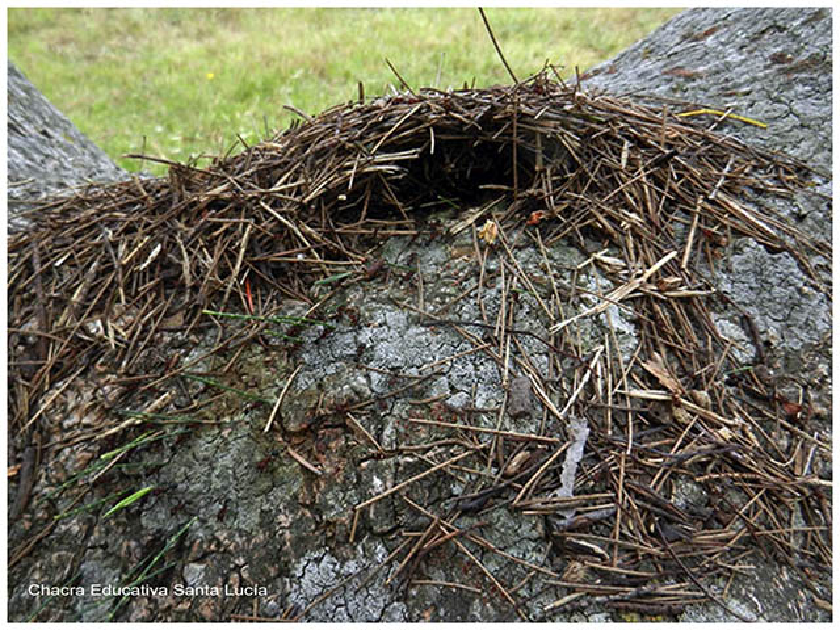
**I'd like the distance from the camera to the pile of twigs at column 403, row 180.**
35.8 cm

